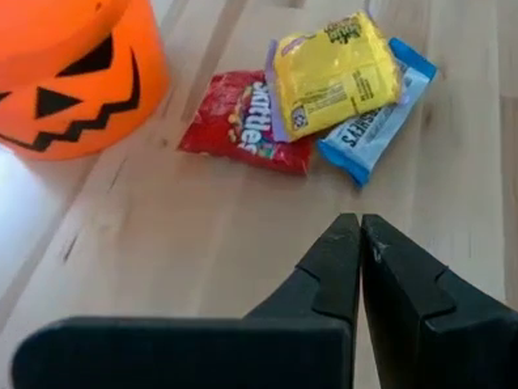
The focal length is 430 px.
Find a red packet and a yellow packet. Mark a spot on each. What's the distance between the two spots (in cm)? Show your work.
Red packet: at (229, 132), depth ≈ 23.0 cm
Yellow packet: at (334, 71), depth ≈ 23.8 cm
Gap across the image ≈ 6.7 cm
Depth gap = 23.8 - 23.0 = 0.8 cm
Straight-line distance = sqrt(gap across the image^2 + depth gap^2) = sqrt(6.7^2 + 0.8^2) = 6.7 cm
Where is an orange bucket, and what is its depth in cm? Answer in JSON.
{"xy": [34, 55], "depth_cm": 17.5}
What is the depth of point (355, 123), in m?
0.222
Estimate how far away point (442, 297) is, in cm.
6.4
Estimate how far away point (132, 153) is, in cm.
24.3
